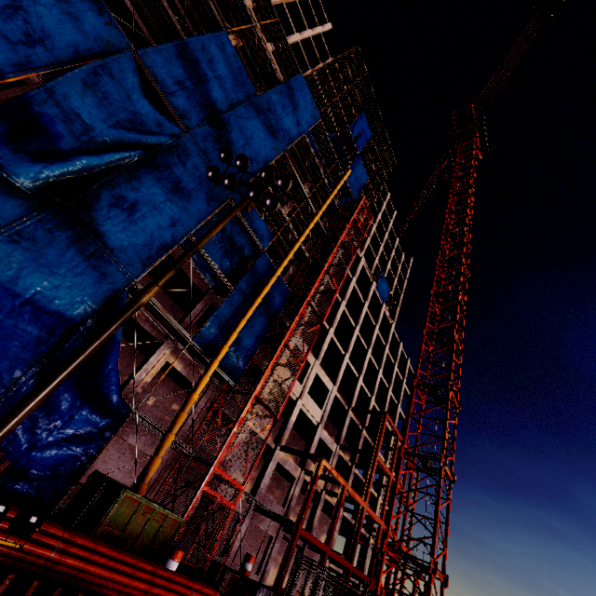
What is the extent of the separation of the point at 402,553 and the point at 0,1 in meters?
28.9

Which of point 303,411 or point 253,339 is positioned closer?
point 253,339

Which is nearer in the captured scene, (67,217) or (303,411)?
(67,217)

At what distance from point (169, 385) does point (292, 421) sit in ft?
32.2

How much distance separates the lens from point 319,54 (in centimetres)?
4447

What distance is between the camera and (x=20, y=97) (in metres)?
10.6

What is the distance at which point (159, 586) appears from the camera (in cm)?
761

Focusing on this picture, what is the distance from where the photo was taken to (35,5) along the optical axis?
11492 millimetres

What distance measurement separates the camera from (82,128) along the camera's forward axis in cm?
1213

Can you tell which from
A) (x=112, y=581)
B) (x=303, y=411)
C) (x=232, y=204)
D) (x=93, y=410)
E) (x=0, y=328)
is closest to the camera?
(x=112, y=581)

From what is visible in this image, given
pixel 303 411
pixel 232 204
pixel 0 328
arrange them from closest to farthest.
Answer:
1. pixel 0 328
2. pixel 232 204
3. pixel 303 411

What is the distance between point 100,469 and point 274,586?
11.5 meters

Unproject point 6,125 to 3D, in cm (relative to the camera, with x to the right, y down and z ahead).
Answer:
(-996, -591, 1020)

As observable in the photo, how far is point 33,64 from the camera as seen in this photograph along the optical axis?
11258mm

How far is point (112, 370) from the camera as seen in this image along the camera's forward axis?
39.0 feet

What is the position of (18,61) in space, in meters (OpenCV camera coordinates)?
(-10.25, -8.65, 10.91)

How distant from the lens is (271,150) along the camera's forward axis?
22.0 m

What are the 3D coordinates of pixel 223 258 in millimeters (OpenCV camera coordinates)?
(-4522, -2418, 18203)

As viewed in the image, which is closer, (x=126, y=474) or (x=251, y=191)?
(x=251, y=191)

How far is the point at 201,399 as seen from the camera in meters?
17.5

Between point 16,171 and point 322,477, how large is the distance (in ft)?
83.0

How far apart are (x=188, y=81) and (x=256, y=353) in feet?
54.2

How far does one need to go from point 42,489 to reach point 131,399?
4.74 meters
